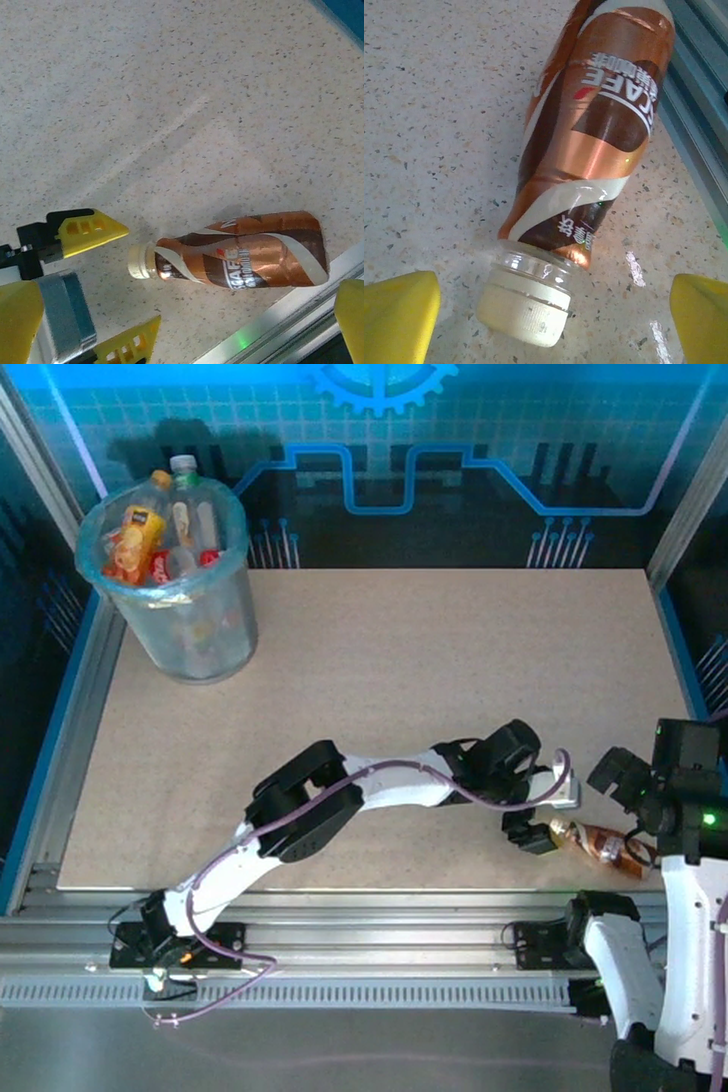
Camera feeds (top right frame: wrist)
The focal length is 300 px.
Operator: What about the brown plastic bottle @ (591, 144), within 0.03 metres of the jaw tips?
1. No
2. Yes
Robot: 1. No
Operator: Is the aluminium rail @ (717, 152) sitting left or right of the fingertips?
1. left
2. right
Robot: 2. right
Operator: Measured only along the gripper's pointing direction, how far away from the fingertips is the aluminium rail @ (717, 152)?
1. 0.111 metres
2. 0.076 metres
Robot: 1. 0.111 metres
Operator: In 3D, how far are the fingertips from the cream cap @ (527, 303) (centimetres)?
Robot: 0.9 centimetres
